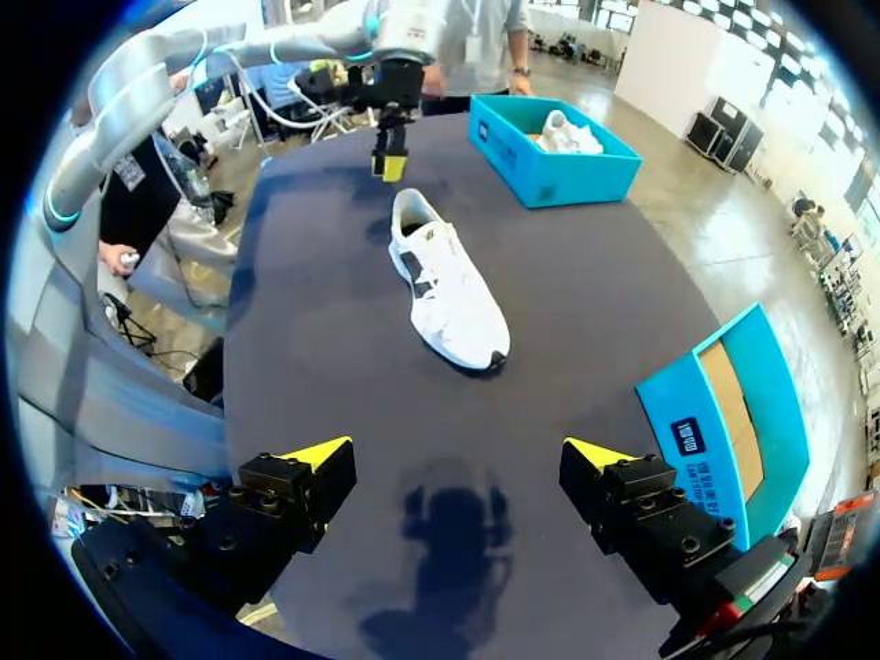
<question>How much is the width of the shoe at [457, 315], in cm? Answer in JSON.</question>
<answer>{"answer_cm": 9.6}</answer>
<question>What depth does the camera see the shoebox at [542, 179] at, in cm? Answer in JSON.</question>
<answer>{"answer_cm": 48.8}</answer>
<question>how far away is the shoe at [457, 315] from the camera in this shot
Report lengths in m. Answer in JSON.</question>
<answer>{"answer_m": 0.360}</answer>
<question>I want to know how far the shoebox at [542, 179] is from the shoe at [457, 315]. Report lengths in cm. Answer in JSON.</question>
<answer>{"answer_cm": 35.1}</answer>
